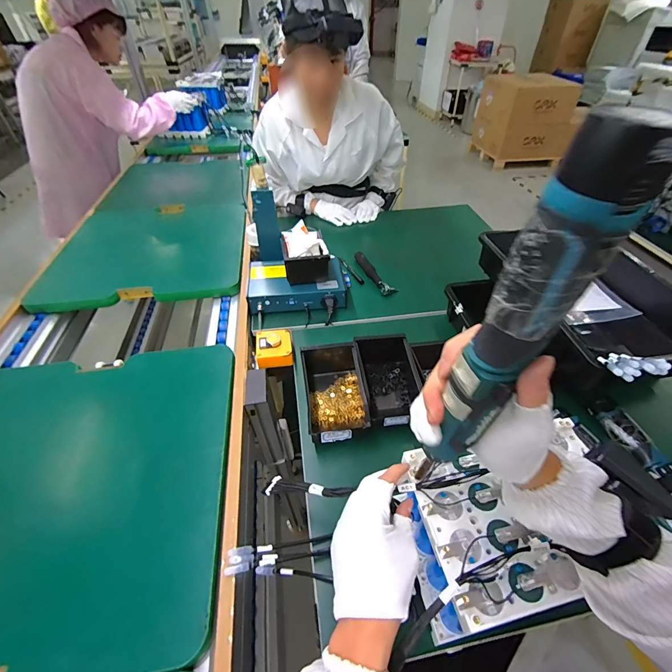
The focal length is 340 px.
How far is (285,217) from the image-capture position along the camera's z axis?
1258 millimetres

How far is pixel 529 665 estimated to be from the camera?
440mm

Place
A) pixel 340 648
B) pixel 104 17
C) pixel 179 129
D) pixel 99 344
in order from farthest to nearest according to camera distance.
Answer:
pixel 179 129 > pixel 104 17 > pixel 99 344 > pixel 340 648

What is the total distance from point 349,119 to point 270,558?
3.687ft

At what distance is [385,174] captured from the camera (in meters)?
1.233

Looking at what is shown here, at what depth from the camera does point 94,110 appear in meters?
1.435

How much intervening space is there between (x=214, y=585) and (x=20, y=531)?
0.896ft

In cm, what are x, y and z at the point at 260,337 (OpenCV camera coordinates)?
(-15.4, 0.5, 71.3)

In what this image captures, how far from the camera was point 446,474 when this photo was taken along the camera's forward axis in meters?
0.389

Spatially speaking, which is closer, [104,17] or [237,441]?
[237,441]

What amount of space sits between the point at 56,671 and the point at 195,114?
6.556 ft

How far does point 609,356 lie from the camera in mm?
491

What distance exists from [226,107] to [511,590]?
252.7 centimetres

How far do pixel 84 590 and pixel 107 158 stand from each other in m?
1.778

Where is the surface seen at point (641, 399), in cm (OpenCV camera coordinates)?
(58.1, 12.1, 61.1)

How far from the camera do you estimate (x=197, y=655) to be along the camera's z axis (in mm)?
363

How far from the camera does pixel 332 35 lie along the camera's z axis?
79.7 cm

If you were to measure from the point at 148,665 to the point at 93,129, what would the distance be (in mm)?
1866

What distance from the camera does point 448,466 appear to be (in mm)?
395

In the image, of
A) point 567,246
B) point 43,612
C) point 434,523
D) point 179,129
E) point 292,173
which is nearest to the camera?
point 567,246

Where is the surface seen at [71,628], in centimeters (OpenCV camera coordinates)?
(-31.1, 34.6, 39.8)

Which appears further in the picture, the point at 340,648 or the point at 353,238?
the point at 353,238

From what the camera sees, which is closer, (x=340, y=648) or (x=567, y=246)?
(x=567, y=246)
